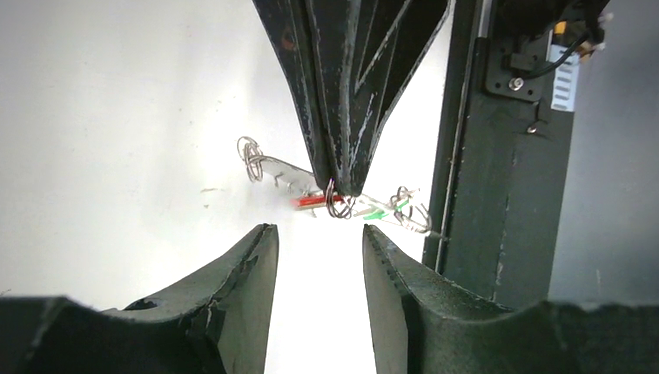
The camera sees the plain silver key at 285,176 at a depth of 39cm.
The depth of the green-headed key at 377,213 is 40cm.
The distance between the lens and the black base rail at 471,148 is 42cm.
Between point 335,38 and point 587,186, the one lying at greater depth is point 587,186.
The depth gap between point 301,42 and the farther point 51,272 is 25cm.
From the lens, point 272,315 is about 39cm away.
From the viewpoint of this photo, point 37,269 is 36cm away.
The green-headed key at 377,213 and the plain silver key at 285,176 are 11cm apart.
